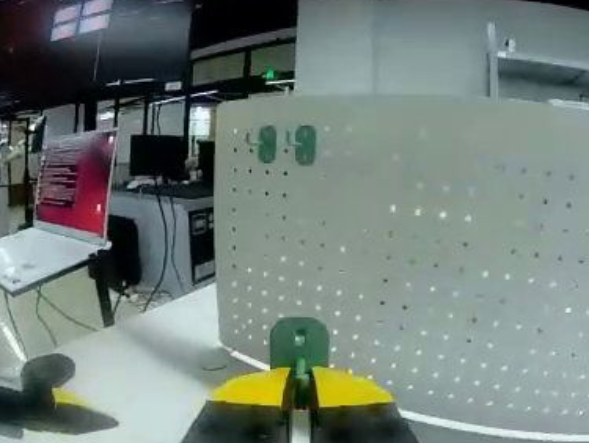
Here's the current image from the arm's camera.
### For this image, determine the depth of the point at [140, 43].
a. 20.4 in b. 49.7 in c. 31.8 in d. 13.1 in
a

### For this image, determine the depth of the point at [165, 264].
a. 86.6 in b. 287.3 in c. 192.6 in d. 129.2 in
a

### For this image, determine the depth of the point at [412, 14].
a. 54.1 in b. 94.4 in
b

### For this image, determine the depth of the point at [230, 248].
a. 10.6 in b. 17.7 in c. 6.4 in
b

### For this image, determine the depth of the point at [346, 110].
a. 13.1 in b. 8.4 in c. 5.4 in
a

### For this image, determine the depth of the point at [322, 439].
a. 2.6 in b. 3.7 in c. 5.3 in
a

